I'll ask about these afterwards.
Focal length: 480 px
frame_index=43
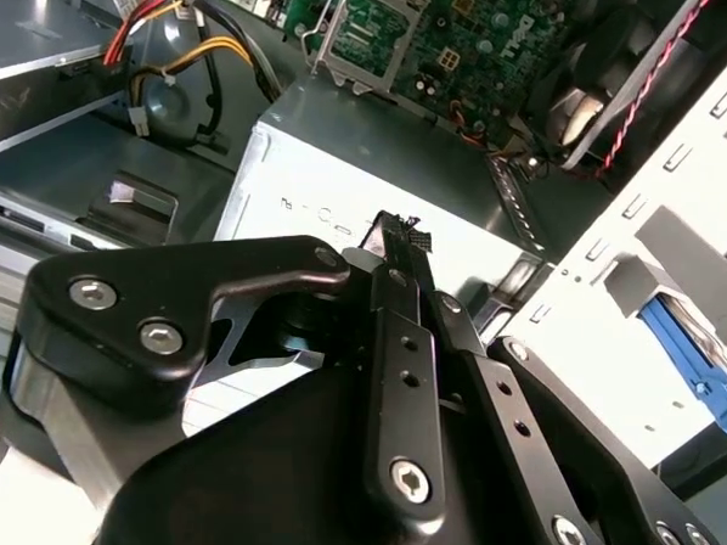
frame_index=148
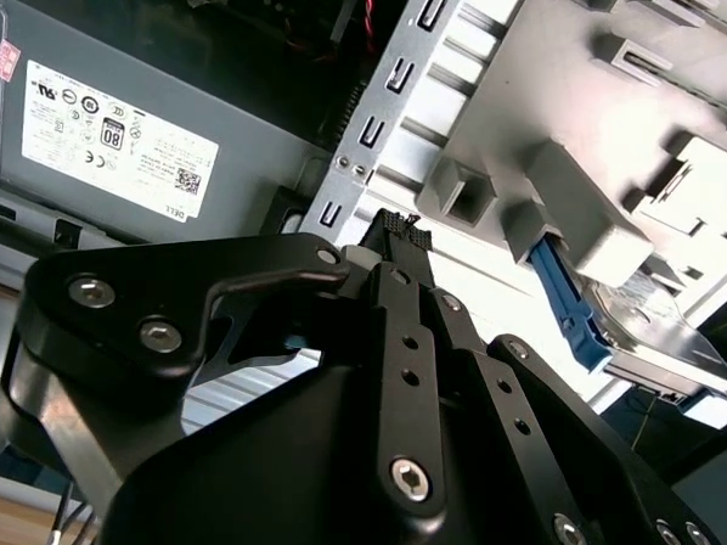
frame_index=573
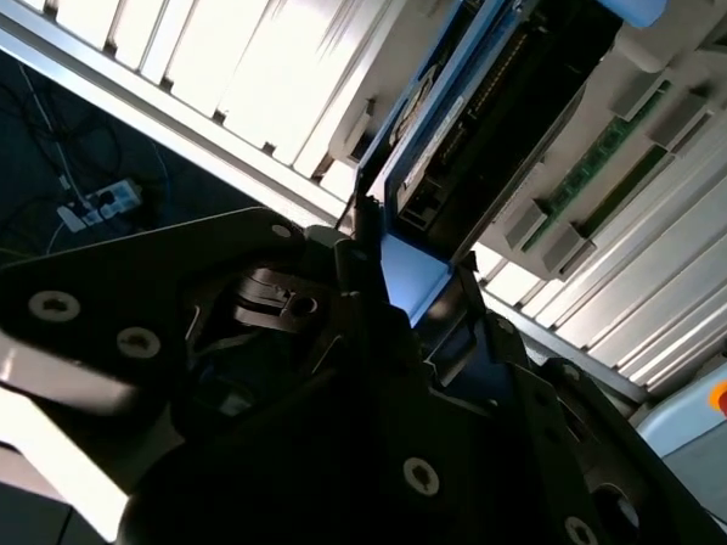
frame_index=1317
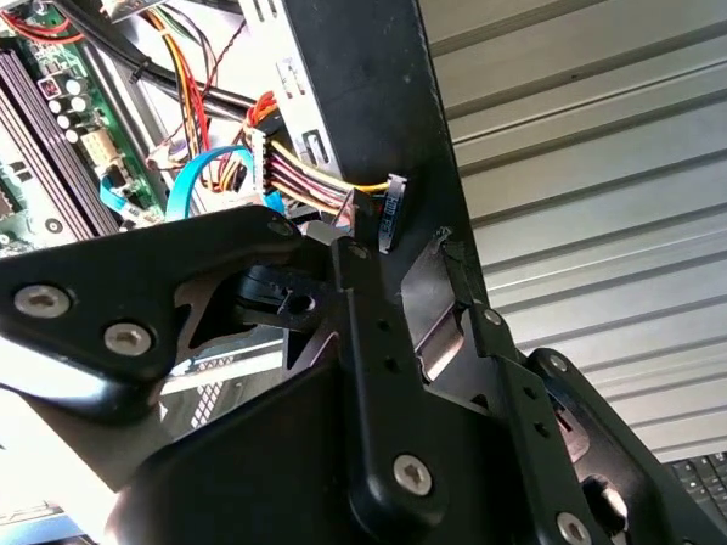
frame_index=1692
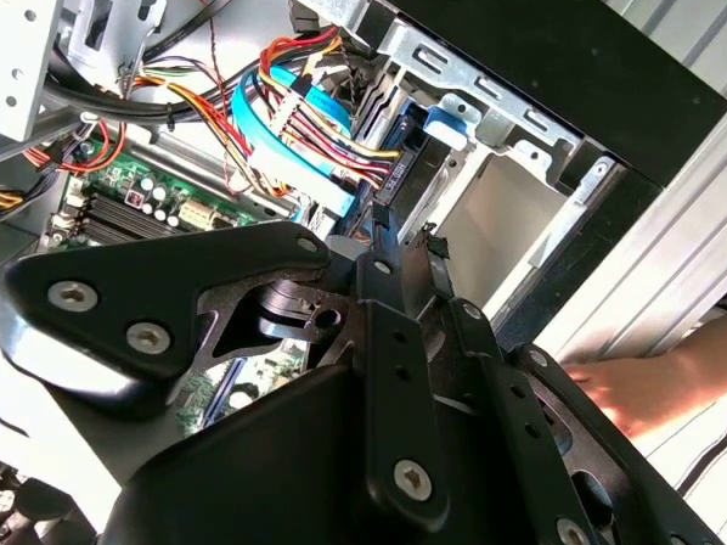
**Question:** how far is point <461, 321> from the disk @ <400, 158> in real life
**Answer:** 0.094 m

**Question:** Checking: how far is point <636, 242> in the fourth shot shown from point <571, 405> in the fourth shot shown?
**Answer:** 0.290 m

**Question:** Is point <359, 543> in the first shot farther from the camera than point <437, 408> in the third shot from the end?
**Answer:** no

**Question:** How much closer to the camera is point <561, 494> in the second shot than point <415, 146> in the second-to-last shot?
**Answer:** 0.079 m

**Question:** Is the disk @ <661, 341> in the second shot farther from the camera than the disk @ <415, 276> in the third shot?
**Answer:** yes

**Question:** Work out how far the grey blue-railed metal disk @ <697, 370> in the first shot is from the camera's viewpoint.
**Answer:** 0.301 m

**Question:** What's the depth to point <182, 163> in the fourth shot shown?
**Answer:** 0.312 m

